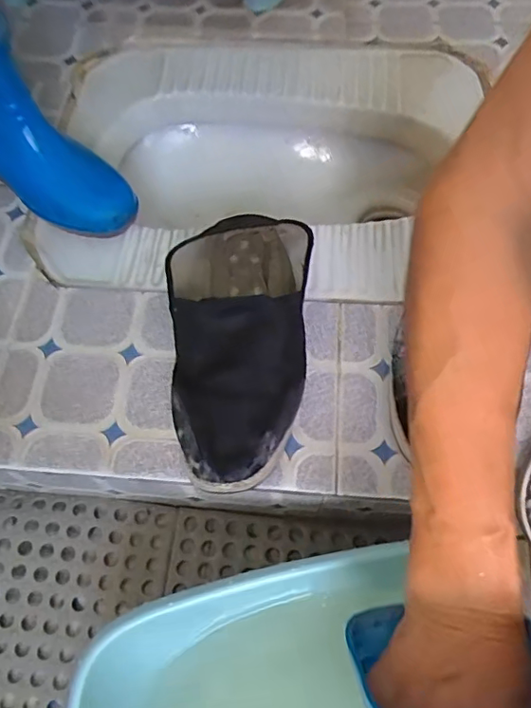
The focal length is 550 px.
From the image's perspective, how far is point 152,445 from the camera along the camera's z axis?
0.465 m

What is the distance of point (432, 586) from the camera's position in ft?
0.945

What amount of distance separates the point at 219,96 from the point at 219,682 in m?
0.648

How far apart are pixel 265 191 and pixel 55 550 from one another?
20.59 inches

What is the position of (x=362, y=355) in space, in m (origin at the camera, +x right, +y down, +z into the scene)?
(0.087, 0.001, 0.494)

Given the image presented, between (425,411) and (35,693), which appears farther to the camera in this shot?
(35,693)

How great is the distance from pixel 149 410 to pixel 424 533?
26.7cm

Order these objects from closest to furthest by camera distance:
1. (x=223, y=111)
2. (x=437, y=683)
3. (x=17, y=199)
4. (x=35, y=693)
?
(x=437, y=683) < (x=35, y=693) < (x=17, y=199) < (x=223, y=111)

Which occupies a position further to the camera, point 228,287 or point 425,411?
point 228,287

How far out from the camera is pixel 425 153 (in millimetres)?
688

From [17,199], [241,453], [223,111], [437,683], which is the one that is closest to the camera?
[437,683]

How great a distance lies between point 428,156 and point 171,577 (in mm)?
568

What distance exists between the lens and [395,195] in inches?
28.94

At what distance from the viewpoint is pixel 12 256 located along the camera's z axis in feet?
1.874

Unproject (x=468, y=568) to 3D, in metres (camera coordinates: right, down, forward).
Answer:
(0.105, 0.110, 0.284)

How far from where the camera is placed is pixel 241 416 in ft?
1.419

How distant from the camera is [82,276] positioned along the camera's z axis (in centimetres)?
56.8

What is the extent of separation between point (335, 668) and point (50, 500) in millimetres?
304

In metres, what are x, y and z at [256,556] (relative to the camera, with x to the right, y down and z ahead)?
(-0.008, 0.188, 0.512)

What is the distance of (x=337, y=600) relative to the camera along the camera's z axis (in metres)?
0.443

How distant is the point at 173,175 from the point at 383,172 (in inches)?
11.12

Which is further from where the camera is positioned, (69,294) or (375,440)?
(69,294)

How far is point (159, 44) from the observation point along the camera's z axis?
0.777 metres
